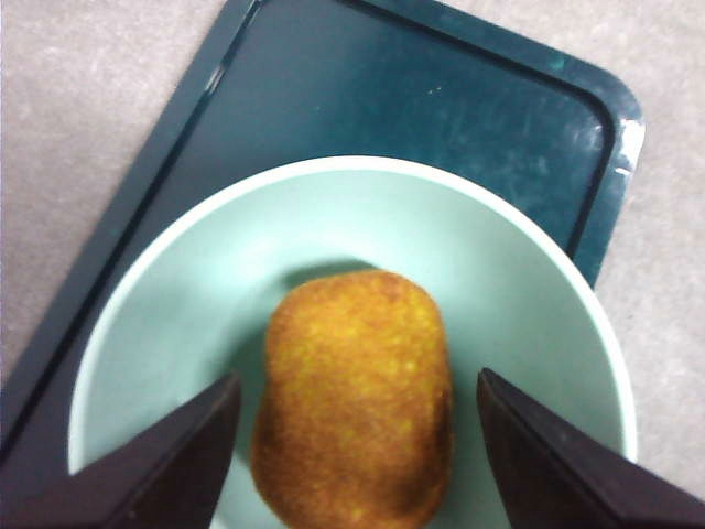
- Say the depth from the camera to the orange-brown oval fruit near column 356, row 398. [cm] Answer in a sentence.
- The camera is 11.9 cm from the orange-brown oval fruit near column 356, row 398.
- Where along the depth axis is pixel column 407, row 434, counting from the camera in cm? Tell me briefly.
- Depth: 11.9 cm.
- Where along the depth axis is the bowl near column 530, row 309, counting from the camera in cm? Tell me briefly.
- About 12.9 cm from the camera.
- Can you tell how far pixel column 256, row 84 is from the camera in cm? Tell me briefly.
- Approximately 19.1 cm.
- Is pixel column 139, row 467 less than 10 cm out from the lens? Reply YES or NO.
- YES
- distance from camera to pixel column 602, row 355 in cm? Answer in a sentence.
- It's 11.4 cm away.
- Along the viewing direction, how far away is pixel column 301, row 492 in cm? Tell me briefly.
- About 11.9 cm.
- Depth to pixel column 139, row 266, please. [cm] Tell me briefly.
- Approximately 11.7 cm.
